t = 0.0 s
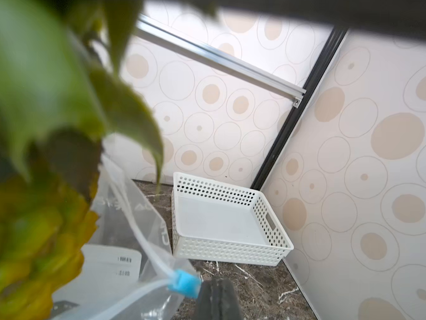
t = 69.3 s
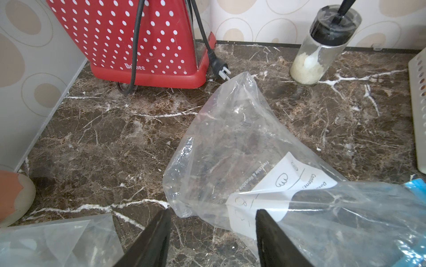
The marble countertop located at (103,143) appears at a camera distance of 0.304m.
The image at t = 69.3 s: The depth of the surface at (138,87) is 0.354m.
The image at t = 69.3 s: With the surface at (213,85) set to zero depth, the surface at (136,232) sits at -0.102m.
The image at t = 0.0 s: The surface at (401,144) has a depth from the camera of 0.487m.
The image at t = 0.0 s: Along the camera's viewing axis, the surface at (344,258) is 0.549m out.
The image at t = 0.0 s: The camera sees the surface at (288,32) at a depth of 0.653m.
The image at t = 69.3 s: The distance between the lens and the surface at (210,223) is 0.231m.
